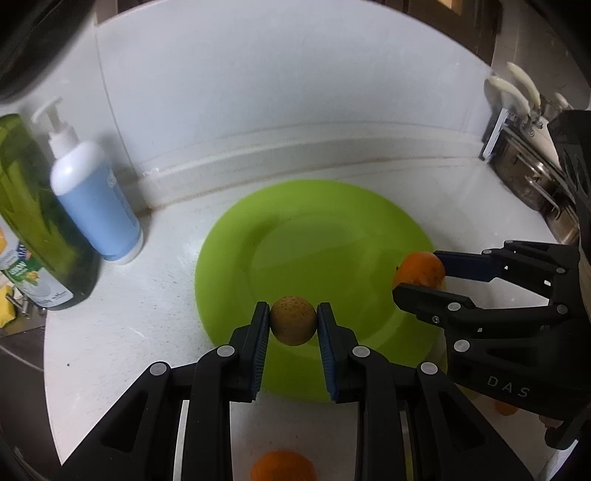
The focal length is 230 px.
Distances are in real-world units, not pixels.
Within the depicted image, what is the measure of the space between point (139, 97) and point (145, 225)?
6.00 inches

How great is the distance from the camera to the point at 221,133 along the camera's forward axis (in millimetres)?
229

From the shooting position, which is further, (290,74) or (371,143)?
(371,143)

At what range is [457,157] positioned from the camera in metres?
0.38

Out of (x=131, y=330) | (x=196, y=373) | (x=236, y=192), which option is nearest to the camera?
(x=196, y=373)

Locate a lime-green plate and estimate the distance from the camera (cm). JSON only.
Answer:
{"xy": [332, 222], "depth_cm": 23.1}

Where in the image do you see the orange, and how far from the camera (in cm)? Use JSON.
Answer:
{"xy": [421, 268], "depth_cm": 12.9}

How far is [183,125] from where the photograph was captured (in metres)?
0.20

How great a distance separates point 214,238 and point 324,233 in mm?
106

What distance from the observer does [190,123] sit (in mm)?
203

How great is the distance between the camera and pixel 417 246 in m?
0.20

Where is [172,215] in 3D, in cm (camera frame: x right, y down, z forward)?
(-14.5, -4.3, 24.4)

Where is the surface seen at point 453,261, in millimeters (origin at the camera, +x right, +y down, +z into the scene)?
(113, 7, 132)

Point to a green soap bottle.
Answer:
(33, 222)

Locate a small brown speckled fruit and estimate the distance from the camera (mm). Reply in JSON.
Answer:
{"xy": [294, 324], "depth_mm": 105}

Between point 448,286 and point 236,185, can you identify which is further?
point 236,185

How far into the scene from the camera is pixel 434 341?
14.2cm

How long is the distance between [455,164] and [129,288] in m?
0.57

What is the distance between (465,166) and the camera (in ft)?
1.19

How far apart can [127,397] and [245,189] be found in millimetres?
256

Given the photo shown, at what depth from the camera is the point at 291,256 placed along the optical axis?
20.6 cm
